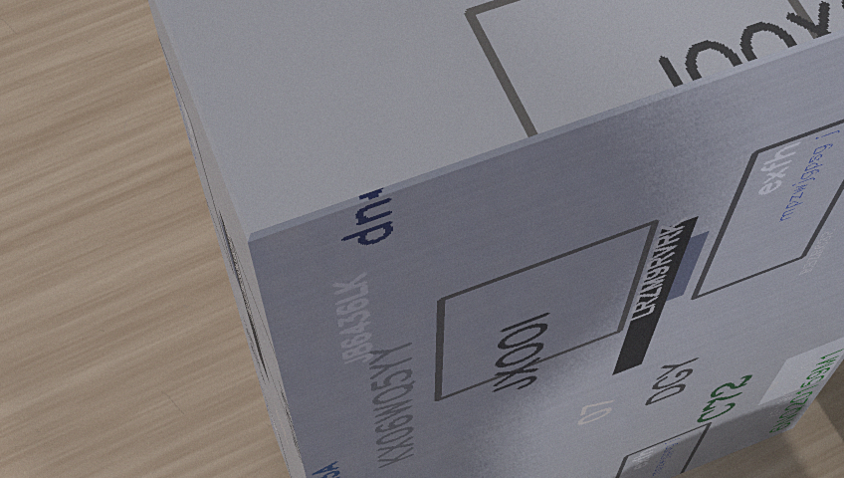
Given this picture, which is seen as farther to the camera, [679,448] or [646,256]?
[679,448]

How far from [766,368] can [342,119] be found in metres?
0.19

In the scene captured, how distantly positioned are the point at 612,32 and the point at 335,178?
5.0cm

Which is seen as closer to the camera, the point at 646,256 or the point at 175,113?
the point at 646,256

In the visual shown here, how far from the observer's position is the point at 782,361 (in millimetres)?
350

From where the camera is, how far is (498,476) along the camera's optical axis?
1.108ft

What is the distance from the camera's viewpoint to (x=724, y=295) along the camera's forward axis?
0.28m

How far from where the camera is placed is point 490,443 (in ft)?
1.02

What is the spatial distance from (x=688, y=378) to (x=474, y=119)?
15.6 cm

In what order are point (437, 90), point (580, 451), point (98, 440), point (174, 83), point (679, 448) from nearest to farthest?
point (437, 90) → point (174, 83) → point (580, 451) → point (679, 448) → point (98, 440)

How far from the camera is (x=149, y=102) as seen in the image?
48.4 cm

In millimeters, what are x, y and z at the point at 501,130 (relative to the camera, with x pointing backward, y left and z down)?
(-194, -12, -16)

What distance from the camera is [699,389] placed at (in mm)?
342

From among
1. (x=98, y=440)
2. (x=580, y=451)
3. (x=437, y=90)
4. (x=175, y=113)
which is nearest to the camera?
(x=437, y=90)

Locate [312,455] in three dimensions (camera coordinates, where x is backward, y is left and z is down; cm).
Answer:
(-27.1, 2.3, 4.5)

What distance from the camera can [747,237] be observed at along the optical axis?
0.26m

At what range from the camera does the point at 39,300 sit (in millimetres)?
446

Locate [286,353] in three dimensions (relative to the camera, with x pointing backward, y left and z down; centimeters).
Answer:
(-22.3, 2.3, 1.9)

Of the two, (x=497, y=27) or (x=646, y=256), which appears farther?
(x=646, y=256)

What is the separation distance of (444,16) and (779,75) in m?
0.05

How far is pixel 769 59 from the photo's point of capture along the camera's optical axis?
201 millimetres

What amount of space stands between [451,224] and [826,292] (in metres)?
0.14

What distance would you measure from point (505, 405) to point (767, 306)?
0.07 m
